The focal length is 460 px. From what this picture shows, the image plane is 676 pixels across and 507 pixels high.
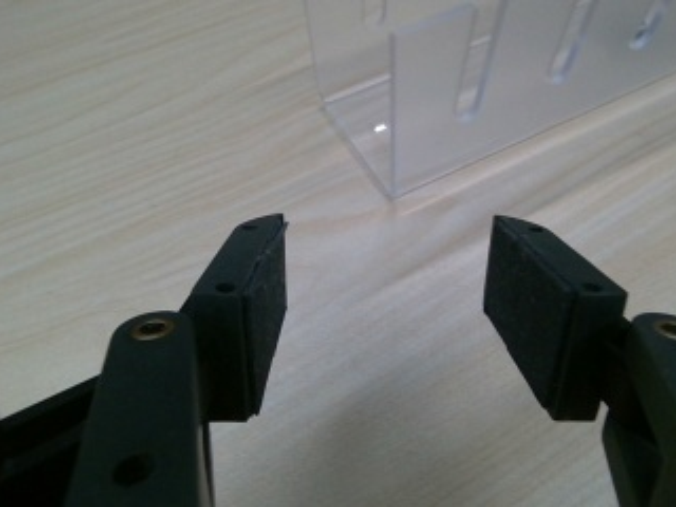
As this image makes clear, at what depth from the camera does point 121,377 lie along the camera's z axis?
0.208 ft

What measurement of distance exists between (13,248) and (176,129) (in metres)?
0.078

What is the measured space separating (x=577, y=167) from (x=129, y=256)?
0.172 metres

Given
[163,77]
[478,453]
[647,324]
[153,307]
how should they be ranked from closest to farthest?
[647,324]
[478,453]
[153,307]
[163,77]

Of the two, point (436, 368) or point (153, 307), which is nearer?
point (436, 368)

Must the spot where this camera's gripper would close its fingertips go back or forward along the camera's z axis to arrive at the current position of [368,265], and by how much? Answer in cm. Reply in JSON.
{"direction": "forward", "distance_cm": 4.8}

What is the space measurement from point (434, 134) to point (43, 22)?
24.4 centimetres

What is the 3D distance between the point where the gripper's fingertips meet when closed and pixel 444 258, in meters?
0.051

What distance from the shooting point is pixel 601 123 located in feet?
0.603

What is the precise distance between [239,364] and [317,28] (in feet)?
0.481

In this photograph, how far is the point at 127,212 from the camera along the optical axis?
181 mm

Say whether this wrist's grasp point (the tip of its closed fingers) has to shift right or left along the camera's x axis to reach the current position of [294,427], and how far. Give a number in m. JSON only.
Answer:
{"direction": "left", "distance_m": 0.027}

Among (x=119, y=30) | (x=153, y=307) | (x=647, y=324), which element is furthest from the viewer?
(x=119, y=30)

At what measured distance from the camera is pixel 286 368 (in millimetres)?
142

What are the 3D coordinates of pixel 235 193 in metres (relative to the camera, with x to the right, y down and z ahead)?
(-0.040, -0.024, 0.182)

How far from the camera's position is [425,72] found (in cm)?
13.1

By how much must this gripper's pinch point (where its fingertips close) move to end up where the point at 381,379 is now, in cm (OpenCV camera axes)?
(-0.2, 3.6, 2.6)

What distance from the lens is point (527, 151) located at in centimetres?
18.0

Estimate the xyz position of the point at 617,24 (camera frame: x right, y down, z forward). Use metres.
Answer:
(0.096, -0.079, 0.152)

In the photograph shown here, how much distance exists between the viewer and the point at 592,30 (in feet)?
0.487

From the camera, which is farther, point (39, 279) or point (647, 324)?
point (39, 279)

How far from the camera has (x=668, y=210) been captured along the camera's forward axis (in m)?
0.159

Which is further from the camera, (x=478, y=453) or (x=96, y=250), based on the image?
(x=96, y=250)

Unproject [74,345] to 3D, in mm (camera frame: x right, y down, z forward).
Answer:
(-85, 30, 152)

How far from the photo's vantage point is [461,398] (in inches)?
5.20

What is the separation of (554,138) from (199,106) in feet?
0.509

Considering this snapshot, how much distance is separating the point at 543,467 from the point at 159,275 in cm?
13.5
